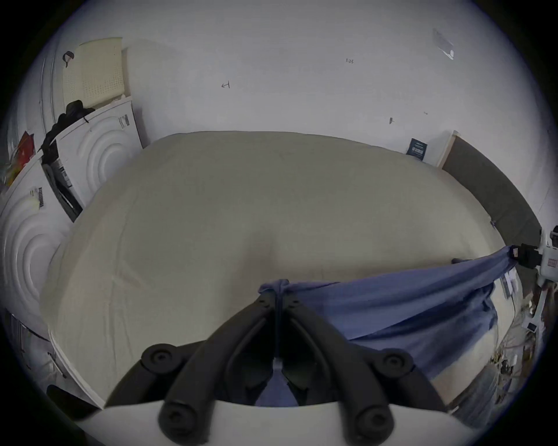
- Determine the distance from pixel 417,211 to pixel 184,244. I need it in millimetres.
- about 619 millimetres
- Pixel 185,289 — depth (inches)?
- about 8.8 inches
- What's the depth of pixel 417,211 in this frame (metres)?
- about 0.390 metres
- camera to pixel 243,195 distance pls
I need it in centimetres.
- about 38.4 centimetres
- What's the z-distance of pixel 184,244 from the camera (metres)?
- about 0.281 metres
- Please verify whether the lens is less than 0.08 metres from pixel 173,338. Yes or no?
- no
